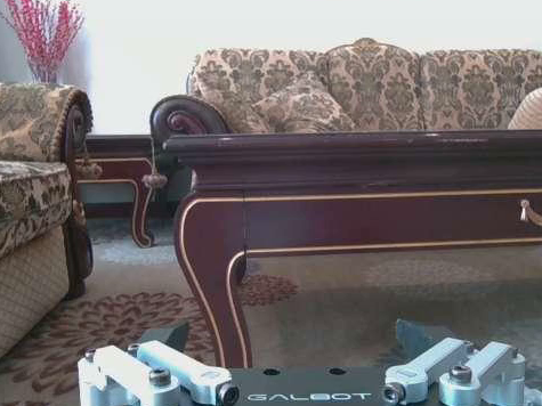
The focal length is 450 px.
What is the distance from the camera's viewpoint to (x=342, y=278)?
5.165ft

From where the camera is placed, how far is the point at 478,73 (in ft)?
8.31

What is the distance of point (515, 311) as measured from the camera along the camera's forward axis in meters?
1.25

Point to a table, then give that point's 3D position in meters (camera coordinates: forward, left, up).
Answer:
(418, 175), at (0.774, -0.253, 0.047)

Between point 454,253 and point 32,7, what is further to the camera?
point 32,7

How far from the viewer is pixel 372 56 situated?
2.54 m

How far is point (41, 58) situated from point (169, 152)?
7.216ft

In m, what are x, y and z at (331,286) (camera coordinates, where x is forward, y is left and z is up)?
(1.497, -0.203, -0.282)

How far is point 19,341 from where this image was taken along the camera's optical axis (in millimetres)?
1113

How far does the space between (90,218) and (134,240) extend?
672 millimetres

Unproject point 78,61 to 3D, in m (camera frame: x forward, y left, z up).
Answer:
(2.663, 1.128, 0.830)

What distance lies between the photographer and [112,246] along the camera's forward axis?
206.2 cm

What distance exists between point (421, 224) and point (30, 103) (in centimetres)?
112.1

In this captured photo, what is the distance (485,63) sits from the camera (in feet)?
8.34

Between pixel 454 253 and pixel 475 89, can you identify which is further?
pixel 475 89

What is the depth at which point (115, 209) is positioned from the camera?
2.72 metres

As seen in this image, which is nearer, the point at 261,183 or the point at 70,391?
the point at 261,183

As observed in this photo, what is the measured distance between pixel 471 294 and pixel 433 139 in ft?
2.76
